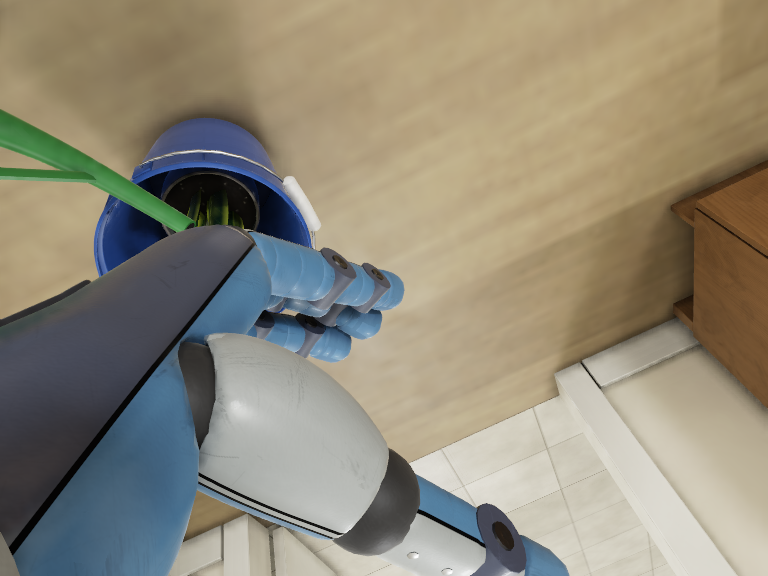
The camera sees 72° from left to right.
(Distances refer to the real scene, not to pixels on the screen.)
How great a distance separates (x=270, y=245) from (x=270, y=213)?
0.834 metres

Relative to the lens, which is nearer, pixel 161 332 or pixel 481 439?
pixel 161 332

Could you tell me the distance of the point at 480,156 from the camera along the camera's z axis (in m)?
1.020

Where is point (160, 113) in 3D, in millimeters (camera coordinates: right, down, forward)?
(-354, -277, 838)

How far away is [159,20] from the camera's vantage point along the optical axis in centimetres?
76.3

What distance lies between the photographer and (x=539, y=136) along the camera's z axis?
102.4 cm

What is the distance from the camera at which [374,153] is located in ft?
3.165

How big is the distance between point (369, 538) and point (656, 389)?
4.806ft

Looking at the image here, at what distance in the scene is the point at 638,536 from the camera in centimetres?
235.2

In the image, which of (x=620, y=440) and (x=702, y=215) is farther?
(x=620, y=440)

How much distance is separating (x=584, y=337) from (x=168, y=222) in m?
1.171

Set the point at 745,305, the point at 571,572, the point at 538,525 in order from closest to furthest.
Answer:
the point at 745,305
the point at 538,525
the point at 571,572

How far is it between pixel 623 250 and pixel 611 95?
1.318 ft

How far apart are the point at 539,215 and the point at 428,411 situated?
0.627m

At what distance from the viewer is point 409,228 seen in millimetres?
1081

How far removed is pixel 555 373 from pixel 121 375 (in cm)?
152.6

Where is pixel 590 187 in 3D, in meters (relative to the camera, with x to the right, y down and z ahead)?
(0.440, -0.214, 1.127)

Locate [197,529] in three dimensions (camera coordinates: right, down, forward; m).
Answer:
(-0.541, 0.701, 1.535)

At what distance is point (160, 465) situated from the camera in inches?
2.56

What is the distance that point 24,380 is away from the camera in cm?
6.0

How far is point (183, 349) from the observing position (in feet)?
0.263

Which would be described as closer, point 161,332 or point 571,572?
point 161,332

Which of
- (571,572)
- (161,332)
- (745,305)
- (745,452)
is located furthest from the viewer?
(571,572)
